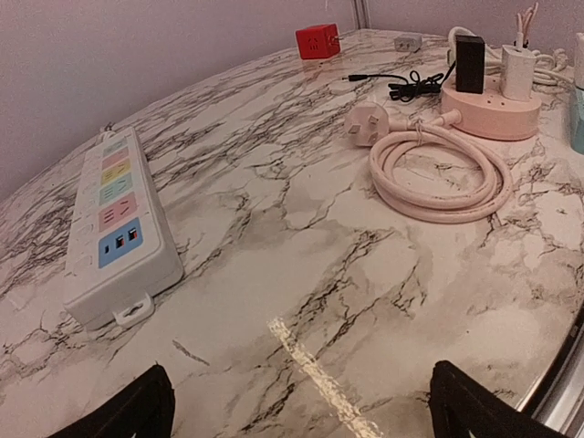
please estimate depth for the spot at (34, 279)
21.7 centimetres

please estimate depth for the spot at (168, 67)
56.6 centimetres

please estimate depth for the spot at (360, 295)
14.8 centimetres

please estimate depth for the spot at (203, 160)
29.4 centimetres

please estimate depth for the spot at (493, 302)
12.5 centimetres

